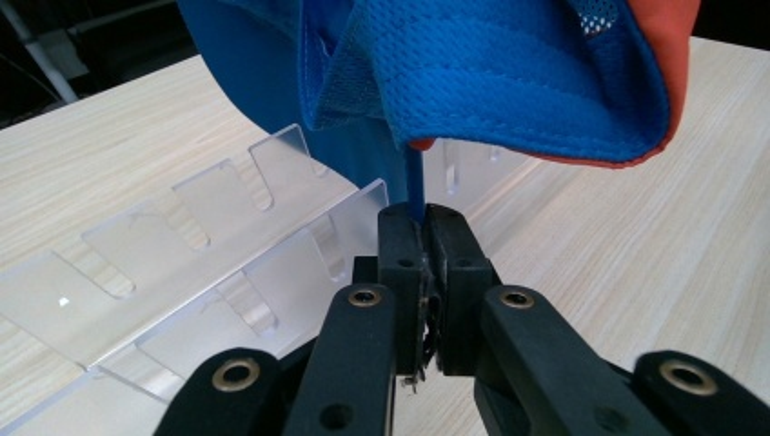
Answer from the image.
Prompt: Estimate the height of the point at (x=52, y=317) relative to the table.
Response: 1.5 inches.

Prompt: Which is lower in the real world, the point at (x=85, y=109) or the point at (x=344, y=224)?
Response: The point at (x=85, y=109).

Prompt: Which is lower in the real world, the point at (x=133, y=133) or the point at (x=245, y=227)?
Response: The point at (x=133, y=133).

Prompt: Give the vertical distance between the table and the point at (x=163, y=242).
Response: 1.7 inches.

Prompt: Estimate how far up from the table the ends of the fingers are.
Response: 3.5 inches.

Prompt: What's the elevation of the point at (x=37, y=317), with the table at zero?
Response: 1.6 inches.

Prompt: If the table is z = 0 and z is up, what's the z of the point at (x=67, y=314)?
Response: 1.4 inches.

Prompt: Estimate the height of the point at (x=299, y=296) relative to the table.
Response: 1.4 inches.

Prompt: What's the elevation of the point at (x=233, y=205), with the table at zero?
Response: 1.7 inches.

